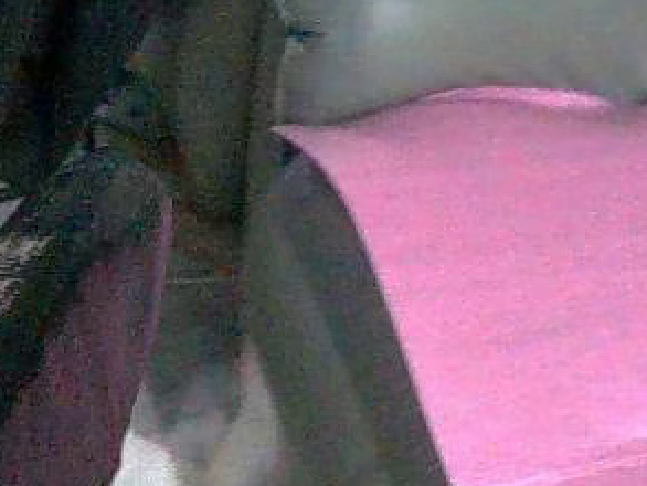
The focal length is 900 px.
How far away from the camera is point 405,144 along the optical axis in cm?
55.8

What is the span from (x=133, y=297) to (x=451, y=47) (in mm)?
495

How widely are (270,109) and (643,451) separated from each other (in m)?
0.308

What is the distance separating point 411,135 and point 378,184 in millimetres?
61

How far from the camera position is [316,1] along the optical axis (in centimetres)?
54.0

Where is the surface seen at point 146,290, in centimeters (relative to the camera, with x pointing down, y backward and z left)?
(0.5, -9.4, 1.8)

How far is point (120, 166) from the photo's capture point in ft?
0.316

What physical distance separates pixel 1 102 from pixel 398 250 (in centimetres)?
22.0

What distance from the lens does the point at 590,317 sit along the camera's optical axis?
0.513 meters

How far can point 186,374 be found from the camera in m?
0.850

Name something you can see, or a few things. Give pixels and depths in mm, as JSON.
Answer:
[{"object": "pink mat", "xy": [592, 328], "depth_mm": 509}]

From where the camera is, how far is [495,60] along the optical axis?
0.575m

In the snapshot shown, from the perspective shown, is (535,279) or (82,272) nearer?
(82,272)

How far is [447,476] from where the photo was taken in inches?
17.18

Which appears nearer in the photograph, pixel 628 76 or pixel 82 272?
pixel 82 272

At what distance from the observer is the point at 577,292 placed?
1.711 ft

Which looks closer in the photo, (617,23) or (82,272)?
(82,272)

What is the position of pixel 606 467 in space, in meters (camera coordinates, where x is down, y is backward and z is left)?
(0.114, -0.458, -0.145)
